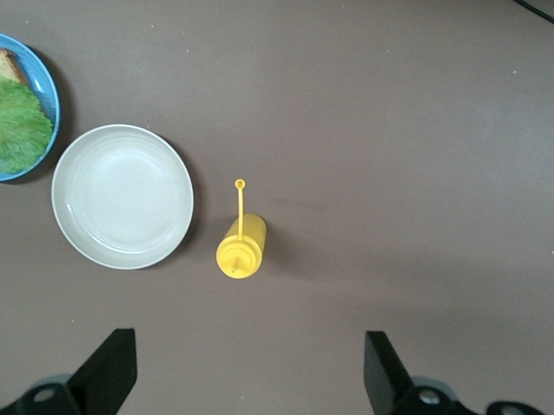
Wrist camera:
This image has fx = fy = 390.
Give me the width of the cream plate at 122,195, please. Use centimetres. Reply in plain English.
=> 19.6 centimeters wide.
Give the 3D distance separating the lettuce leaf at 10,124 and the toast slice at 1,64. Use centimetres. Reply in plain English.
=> About 8.5 centimeters, straight-line.
